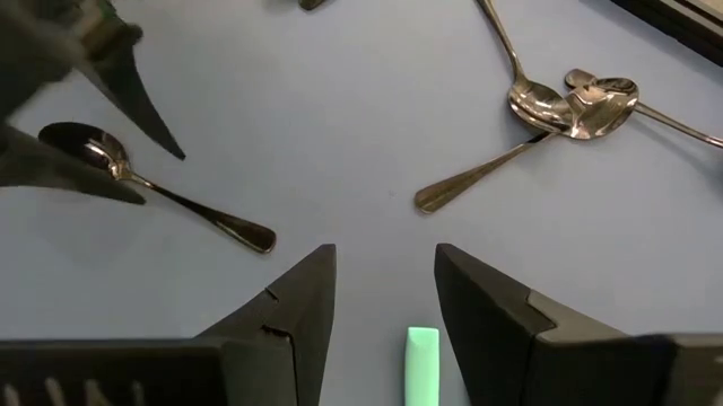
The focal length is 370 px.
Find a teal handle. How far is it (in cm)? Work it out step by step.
Location: (420, 363)
Opposite edges: (403, 365), (440, 365)
Apparent span = 440 - 403 = 37 px
True span ≈ 2.1 cm
Depth = focal length × true span / apparent span = 370 × 2.1 / 37 = 21.0 cm
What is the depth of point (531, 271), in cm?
23.6
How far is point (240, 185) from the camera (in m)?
0.255
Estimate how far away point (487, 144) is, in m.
0.262
